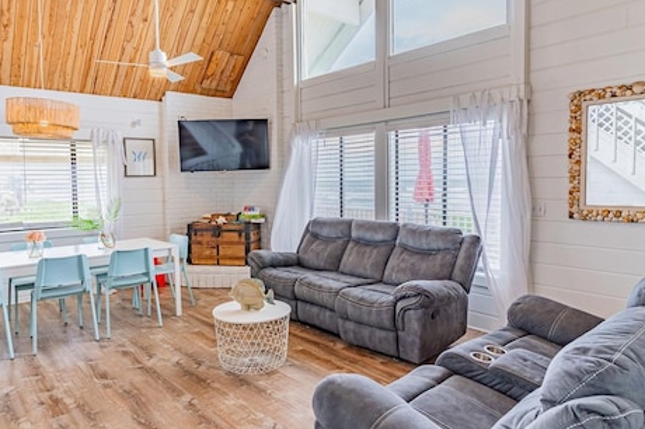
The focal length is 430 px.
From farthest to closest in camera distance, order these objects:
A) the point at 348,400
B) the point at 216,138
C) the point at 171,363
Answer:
the point at 216,138 > the point at 171,363 > the point at 348,400

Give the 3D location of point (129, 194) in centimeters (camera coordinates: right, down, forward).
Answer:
(-283, -30, 607)

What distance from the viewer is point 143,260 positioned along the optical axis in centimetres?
414

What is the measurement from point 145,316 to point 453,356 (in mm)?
3523

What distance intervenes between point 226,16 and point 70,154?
2.90 m

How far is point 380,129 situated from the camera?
5003 millimetres

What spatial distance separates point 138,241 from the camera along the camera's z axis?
16.3 feet

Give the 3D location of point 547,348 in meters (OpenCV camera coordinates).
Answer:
(1.24, 0.74, 2.53)

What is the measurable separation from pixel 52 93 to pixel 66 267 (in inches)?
116

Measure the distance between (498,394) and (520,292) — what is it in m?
2.01

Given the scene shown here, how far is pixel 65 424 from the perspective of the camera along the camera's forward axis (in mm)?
2572

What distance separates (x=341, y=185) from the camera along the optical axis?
219 inches

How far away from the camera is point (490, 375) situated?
7.10 ft

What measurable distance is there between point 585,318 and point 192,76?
571 centimetres

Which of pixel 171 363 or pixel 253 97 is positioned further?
pixel 253 97

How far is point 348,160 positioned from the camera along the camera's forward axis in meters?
5.45

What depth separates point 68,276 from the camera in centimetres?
371

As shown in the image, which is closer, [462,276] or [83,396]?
[83,396]

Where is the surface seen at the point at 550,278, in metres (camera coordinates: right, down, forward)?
(1.92, 0.53, 3.85)

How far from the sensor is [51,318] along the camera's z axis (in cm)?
450

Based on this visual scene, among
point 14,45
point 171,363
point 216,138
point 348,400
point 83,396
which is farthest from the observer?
point 216,138

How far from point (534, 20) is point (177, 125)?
4.83 meters

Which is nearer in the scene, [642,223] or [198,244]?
[642,223]
